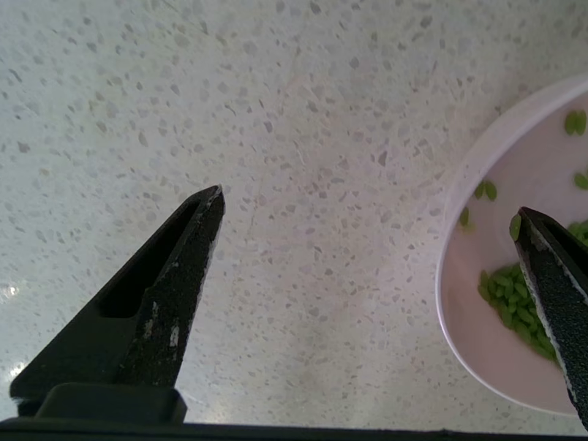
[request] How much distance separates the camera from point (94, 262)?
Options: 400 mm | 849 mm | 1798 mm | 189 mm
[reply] 189 mm
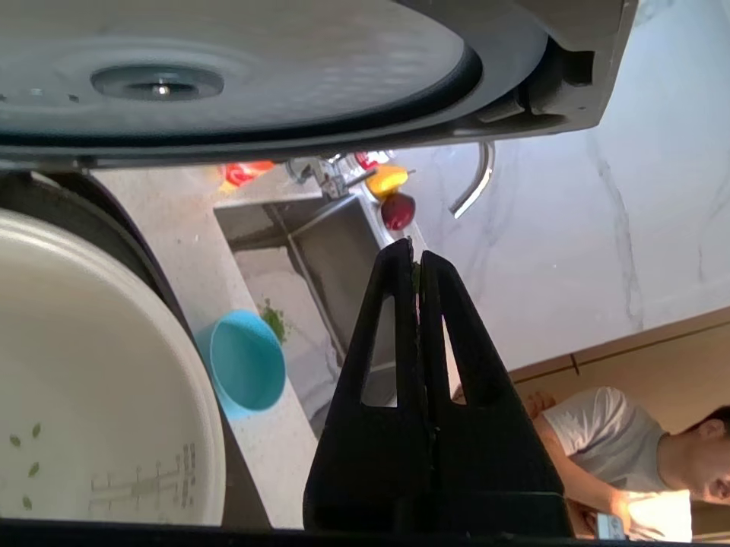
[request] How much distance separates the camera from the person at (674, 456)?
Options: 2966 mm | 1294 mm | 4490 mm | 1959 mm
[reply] 1294 mm
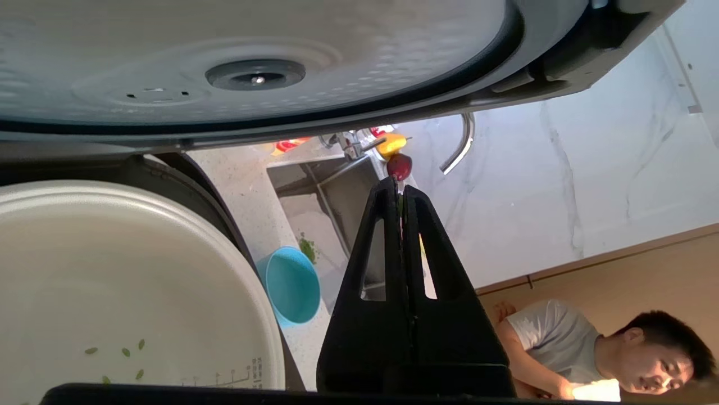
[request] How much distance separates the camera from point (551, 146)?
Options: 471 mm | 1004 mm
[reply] 1004 mm
